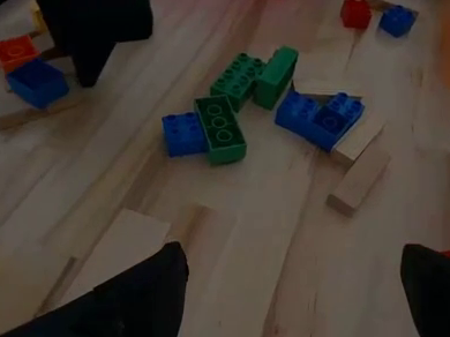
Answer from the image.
Q: The arm must reach the small blue block at (185, 137), starting from the tan wooden block at (346, 197); which direction across the image is that, left or right?
A: Left
Q: From the camera's view, to catch the small blue block at (185, 137) before it topples sideways into the tan wooden block at (346, 197), put the support on its right or left side?
A: Right
